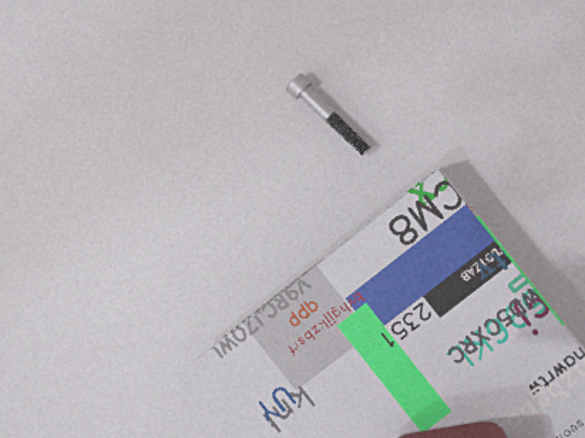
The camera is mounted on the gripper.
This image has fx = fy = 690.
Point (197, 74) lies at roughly 277 millimeters from the camera.
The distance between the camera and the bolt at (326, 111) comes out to 264 millimeters.
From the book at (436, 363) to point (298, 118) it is 107 millimeters.
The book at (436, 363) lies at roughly 251 millimeters from the camera.
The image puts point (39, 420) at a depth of 292 millimeters.
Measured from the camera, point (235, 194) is 278 millimeters away.
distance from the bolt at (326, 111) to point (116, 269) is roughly 106 millimeters
